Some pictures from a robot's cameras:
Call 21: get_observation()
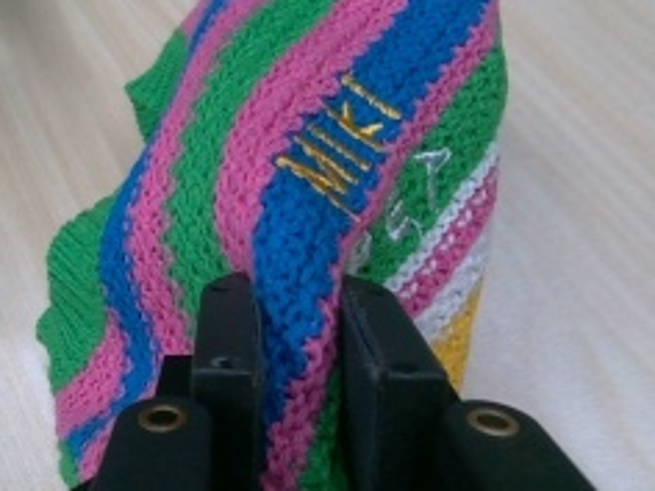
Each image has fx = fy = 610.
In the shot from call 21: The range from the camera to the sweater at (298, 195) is 10.1 cm.
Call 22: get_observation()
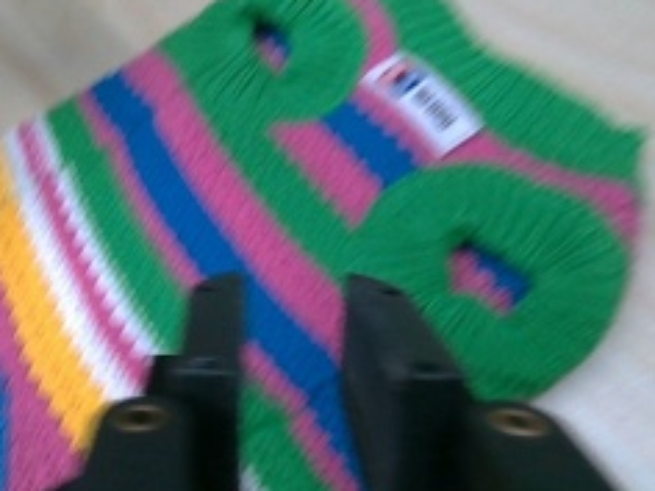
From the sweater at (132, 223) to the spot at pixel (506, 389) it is 11.9 cm.
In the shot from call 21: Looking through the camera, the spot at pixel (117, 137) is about 22.6 cm away.
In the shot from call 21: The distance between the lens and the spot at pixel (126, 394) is 12.3 cm.
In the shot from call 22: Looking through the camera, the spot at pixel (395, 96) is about 20.1 cm away.
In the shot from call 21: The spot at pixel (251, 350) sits 7.6 cm from the camera.
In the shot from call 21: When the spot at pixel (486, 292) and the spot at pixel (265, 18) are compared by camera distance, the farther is the spot at pixel (486, 292).
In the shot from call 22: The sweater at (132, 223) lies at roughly 18.6 cm from the camera.
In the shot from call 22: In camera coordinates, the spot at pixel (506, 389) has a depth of 15.9 cm.
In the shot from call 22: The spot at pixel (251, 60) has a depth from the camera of 21.0 cm.
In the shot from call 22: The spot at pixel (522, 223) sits 17.8 cm from the camera.
